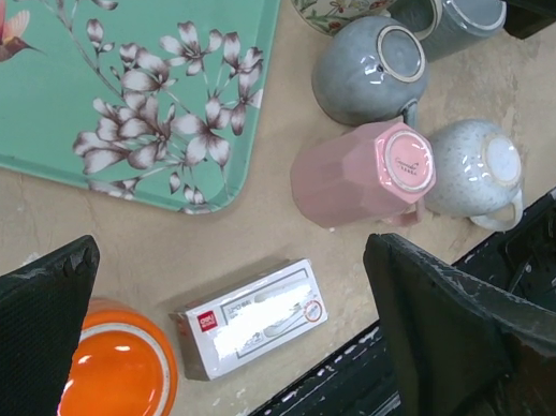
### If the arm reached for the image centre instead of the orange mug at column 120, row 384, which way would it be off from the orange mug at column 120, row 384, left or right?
Right.

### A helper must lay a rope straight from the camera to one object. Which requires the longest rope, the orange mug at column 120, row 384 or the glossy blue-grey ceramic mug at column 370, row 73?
The glossy blue-grey ceramic mug.

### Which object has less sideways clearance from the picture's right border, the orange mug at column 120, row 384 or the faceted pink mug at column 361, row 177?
The faceted pink mug.

